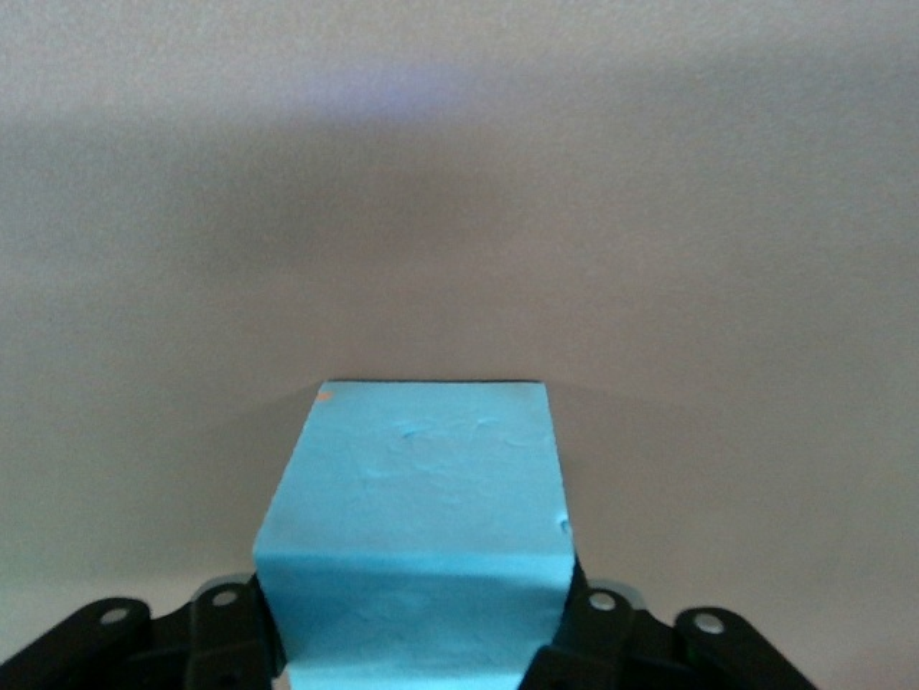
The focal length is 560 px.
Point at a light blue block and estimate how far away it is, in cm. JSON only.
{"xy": [417, 554], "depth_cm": 10.7}
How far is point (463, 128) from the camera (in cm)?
12.1
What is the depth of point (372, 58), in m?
0.114
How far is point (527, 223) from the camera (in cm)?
13.1
